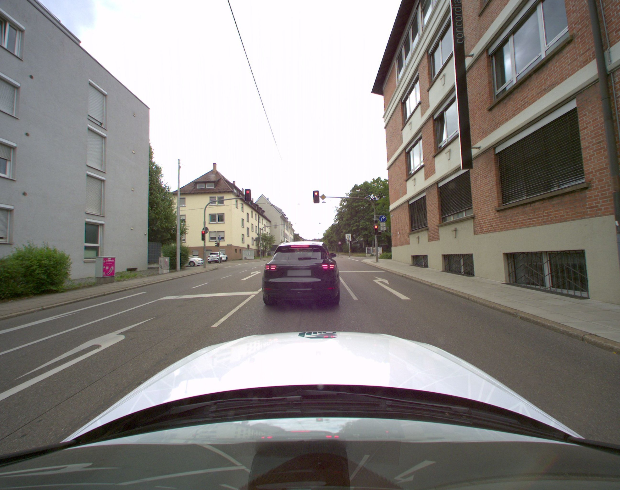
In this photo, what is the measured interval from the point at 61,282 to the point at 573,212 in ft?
56.5

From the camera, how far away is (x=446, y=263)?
38.8ft

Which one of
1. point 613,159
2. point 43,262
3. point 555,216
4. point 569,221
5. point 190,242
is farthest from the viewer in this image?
point 190,242

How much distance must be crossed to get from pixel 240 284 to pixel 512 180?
10528 mm

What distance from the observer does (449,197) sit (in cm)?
1133

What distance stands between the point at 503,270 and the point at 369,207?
117 feet

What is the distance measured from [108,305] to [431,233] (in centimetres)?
1434

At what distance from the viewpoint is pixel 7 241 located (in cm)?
989

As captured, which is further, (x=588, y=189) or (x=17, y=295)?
(x=17, y=295)

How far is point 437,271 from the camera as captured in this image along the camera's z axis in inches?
449

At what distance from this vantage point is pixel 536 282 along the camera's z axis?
22.9 ft

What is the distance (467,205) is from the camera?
33.0ft

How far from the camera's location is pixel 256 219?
52.8m

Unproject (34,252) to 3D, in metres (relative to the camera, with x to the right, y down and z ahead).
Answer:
(-10.49, 0.31, 8.68)

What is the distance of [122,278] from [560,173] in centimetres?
1895

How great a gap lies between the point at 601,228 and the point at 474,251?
4206 millimetres

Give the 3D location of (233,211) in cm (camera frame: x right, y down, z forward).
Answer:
(-1344, -530, 3843)

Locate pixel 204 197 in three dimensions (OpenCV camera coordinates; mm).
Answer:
(-17926, -7418, 38009)

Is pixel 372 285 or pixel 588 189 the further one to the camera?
pixel 372 285

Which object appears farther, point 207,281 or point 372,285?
point 207,281

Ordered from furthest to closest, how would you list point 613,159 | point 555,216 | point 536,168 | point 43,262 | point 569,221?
point 43,262, point 536,168, point 555,216, point 569,221, point 613,159

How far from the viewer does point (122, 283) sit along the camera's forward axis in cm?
1144

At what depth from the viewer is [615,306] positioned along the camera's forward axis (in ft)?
15.8
